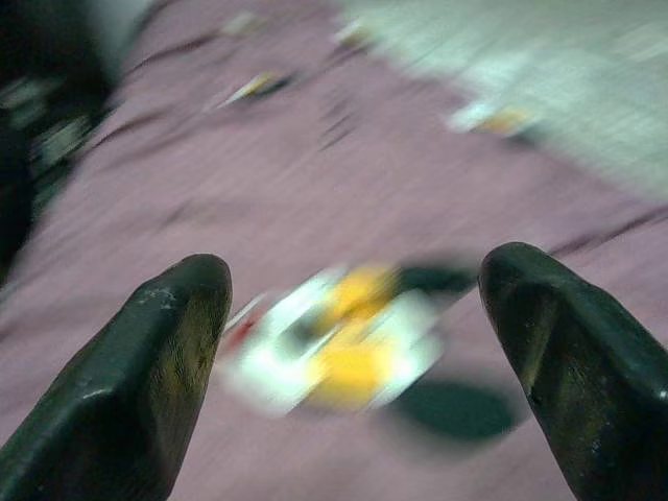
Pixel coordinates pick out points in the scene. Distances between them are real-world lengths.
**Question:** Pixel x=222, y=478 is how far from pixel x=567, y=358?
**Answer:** Approximately 14.5 centimetres.

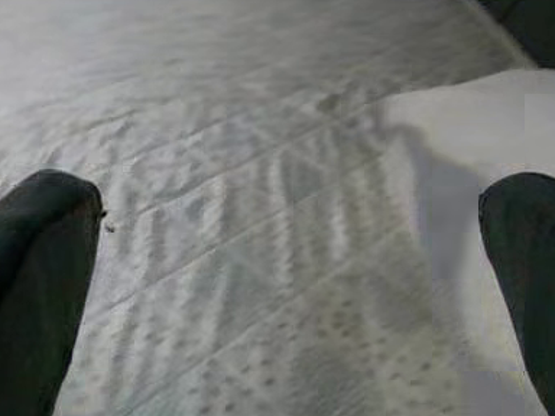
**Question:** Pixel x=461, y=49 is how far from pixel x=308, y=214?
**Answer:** Approximately 54.4 centimetres.

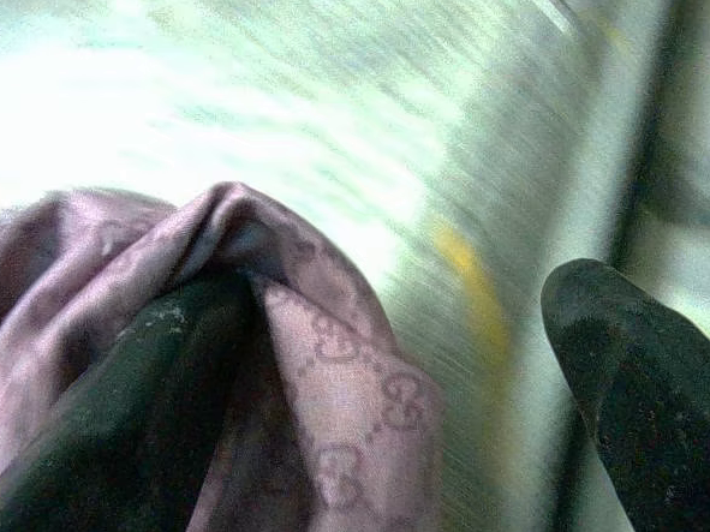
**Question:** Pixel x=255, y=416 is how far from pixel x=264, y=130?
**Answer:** Approximately 18.7 centimetres.

